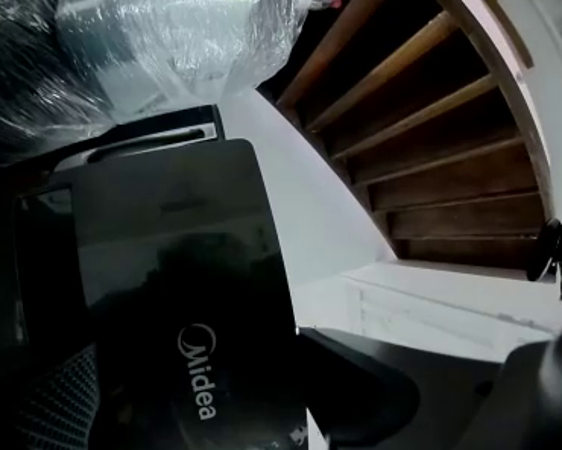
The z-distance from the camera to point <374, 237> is 193.2 cm.
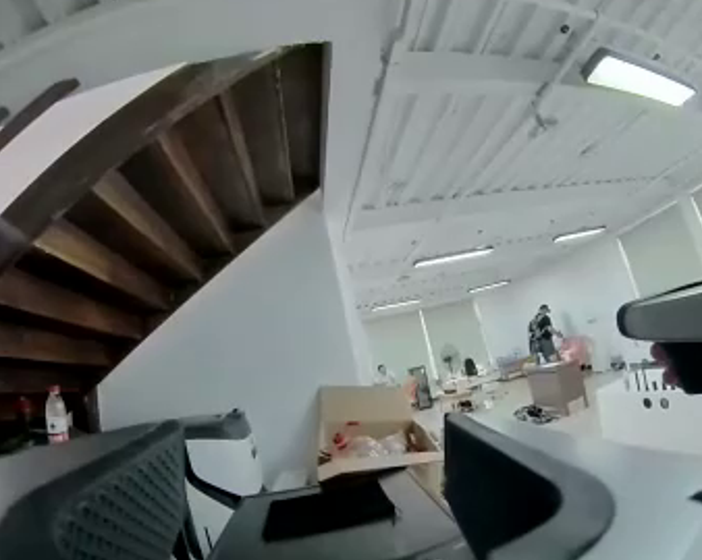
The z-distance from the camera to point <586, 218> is 427.5 cm.
